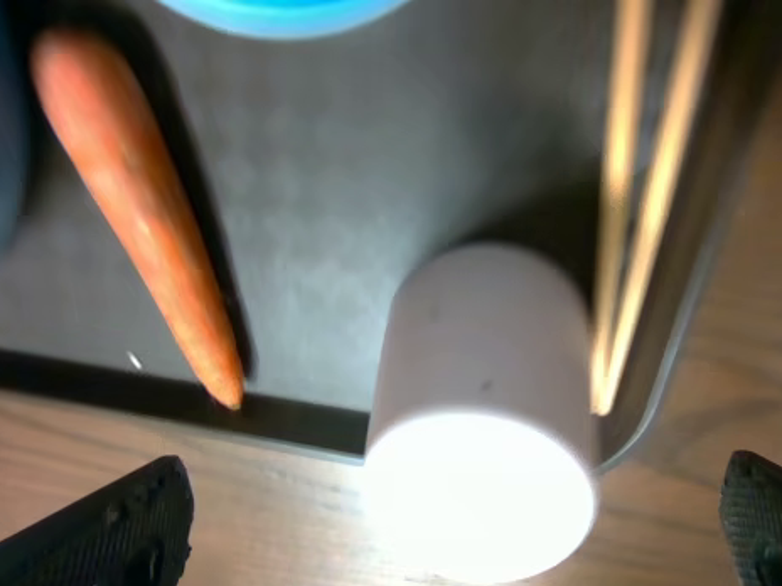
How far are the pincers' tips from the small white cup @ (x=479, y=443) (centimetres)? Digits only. 2.8
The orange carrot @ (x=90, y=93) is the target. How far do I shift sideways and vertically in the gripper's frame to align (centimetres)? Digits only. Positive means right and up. -10.6, 6.0
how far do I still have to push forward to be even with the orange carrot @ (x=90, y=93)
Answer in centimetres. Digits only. 10.0
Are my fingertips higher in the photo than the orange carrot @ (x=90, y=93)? no
